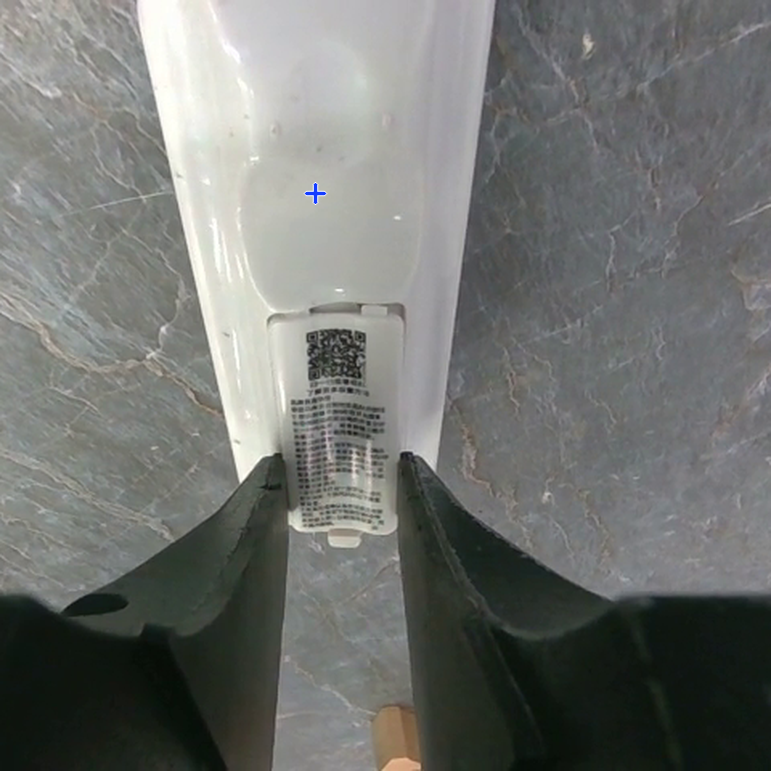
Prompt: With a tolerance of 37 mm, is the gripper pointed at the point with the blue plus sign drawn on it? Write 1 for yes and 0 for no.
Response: 0

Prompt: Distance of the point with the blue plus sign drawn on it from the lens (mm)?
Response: 105 mm from the camera.

